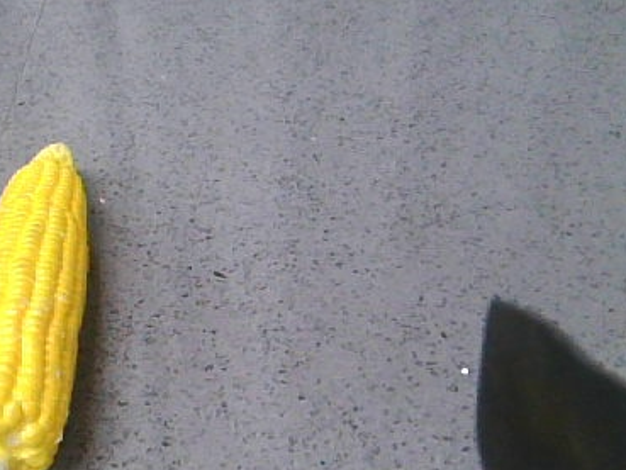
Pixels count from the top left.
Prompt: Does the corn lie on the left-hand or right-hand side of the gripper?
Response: left

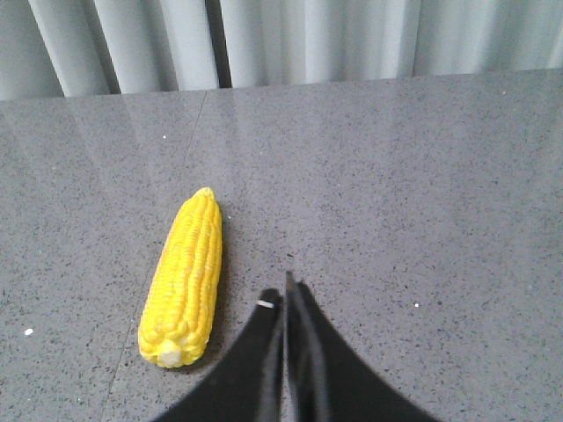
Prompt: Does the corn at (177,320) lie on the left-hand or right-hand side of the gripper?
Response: left

